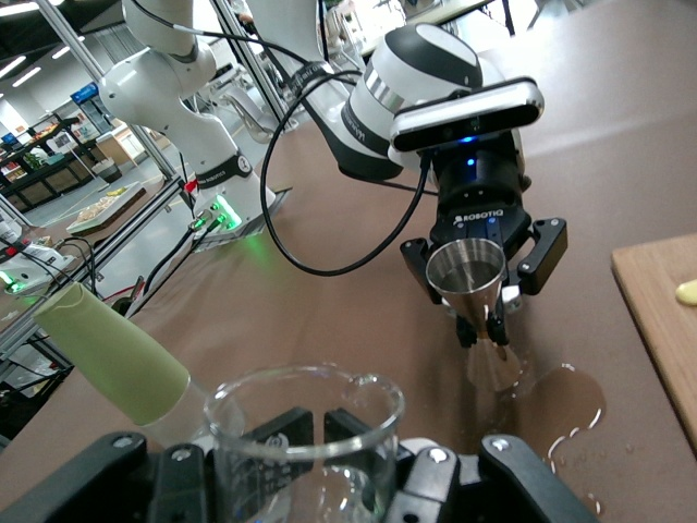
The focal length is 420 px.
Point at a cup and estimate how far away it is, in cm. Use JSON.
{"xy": [306, 435], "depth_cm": 13.8}
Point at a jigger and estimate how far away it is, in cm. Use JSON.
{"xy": [465, 269], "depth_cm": 24.1}
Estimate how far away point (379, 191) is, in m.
0.816
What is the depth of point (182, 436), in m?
0.449
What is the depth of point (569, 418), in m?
0.336
